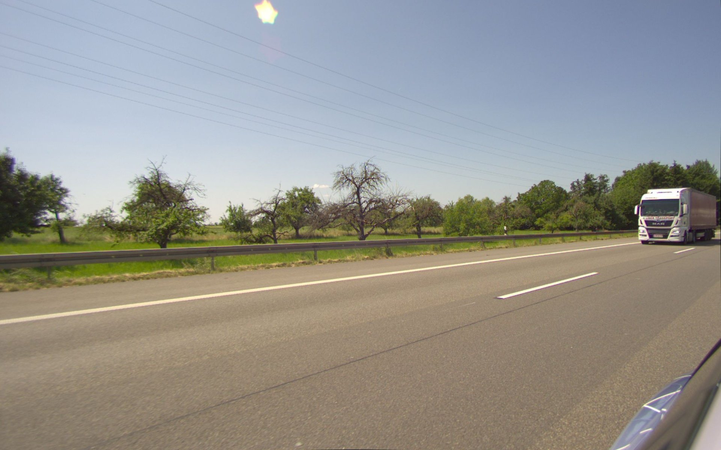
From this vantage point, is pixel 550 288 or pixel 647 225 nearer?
pixel 550 288

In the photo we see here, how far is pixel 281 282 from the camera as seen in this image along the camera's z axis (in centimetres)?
924

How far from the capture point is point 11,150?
21.5 meters

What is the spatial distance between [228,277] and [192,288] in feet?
5.31

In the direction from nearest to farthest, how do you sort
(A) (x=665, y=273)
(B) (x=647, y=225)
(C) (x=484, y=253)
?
(A) (x=665, y=273)
(C) (x=484, y=253)
(B) (x=647, y=225)

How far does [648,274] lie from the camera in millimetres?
10564

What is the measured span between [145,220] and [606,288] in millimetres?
27650

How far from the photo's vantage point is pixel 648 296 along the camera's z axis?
24.0 ft

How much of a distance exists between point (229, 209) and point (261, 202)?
22671mm

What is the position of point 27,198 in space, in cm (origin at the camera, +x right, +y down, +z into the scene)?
(-1916, -124, 2180)

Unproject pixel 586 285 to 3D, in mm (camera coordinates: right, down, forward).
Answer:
(5393, 1454, 8732)

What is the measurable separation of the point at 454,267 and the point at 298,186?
161 ft

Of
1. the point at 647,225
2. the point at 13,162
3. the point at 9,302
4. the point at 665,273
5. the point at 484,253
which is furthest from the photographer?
the point at 647,225

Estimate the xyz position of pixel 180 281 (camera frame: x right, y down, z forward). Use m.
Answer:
(-4.42, 1.48, 9.38)

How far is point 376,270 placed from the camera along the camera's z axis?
11462 millimetres

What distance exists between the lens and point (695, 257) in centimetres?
1542

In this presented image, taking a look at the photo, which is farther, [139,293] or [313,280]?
[313,280]

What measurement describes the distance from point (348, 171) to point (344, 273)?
28267 millimetres

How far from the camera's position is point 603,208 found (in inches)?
3122

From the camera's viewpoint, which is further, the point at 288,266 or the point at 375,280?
the point at 288,266

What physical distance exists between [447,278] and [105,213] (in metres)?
24.8

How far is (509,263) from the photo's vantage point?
43.2ft

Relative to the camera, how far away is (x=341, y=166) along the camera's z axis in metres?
38.9
